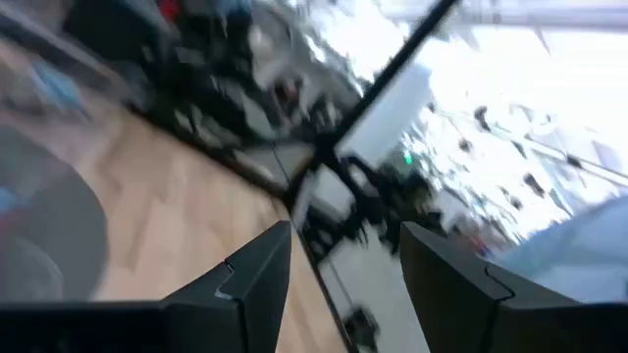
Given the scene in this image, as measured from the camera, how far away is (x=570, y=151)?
2671mm

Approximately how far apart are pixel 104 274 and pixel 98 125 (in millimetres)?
248

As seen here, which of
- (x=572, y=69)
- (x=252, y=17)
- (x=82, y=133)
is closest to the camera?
(x=82, y=133)

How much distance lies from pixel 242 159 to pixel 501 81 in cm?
276.4

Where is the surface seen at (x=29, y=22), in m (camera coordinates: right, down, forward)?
(-0.460, -0.253, 0.505)

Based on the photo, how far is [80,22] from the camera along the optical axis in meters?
0.595

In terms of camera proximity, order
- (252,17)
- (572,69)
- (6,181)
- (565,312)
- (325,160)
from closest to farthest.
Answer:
(565,312) < (6,181) < (252,17) < (325,160) < (572,69)

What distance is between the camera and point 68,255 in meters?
0.247

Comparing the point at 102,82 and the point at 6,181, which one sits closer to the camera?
the point at 6,181

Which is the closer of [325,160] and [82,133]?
[82,133]

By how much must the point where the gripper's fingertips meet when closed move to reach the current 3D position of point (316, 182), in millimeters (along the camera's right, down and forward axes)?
(-11, -10, 727)

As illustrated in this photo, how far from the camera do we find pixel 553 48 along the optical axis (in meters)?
2.556

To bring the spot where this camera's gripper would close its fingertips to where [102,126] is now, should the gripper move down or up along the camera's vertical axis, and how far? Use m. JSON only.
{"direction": "up", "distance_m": 0.089}

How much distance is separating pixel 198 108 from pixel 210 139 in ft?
0.295

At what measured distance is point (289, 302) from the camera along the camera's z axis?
1.353ft

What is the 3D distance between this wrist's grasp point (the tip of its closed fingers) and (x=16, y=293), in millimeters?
232

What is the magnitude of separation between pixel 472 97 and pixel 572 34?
847mm

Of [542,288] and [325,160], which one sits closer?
[542,288]

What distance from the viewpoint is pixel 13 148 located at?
11.41 inches

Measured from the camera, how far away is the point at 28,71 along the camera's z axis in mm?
400

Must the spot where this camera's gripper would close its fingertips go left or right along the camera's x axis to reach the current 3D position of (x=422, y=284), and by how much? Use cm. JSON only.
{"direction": "right", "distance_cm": 1.9}

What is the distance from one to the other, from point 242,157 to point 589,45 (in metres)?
3.079

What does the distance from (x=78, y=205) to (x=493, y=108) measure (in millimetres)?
3103

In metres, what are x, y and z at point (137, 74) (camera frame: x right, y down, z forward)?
(-0.366, -0.216, 0.646)

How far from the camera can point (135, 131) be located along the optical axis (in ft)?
1.556

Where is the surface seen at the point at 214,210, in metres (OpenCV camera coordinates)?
(-0.148, 0.045, 0.459)

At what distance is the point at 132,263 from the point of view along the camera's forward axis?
0.283m
